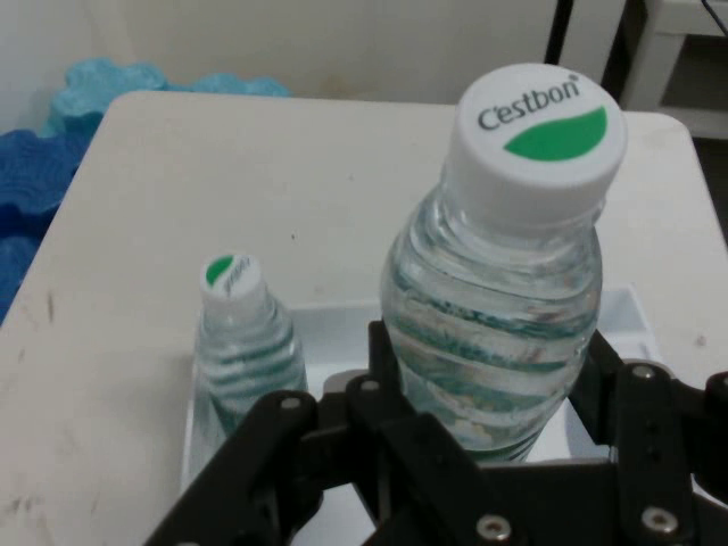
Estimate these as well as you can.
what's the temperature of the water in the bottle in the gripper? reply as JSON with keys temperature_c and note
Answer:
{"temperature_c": null, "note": "can't tell the water temperature from a photo"}
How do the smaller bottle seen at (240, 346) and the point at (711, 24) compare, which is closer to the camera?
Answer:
the smaller bottle seen at (240, 346)
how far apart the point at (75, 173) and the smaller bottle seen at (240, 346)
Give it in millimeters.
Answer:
431 millimetres
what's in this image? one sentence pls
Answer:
A black robotic gripper holds a clear C'estbon water bottle above a white tray on a pale tabletop, with a second similar bottle standing to the left.
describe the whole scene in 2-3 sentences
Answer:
A black gripper at the bottom of the frame is holding a clear bottle with a white C'estbon cap, and another bottle like it stands to the left. Below them is a white tray on an off-white, slightly scuffed tabletop. Crumpled blue and light-blue material sits past the table's left edge, with a pale wall behind.
